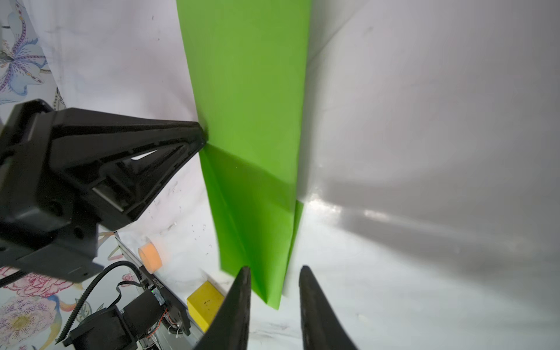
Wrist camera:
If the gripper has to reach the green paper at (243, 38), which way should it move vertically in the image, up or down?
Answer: up
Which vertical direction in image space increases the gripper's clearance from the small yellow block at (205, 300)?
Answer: up
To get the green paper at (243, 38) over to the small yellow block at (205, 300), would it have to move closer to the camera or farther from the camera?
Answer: farther
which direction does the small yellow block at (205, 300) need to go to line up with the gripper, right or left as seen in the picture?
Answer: right
